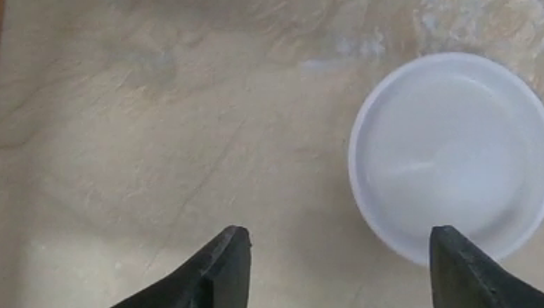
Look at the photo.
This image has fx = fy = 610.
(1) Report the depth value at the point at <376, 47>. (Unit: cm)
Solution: Approximately 19.5 centimeters.
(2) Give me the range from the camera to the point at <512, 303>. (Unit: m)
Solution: Approximately 0.090 meters.
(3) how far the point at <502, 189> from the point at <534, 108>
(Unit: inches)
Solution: Approximately 1.1 inches.
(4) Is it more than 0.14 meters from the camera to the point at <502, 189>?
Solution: Yes.
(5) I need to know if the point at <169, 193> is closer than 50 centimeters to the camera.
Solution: Yes.
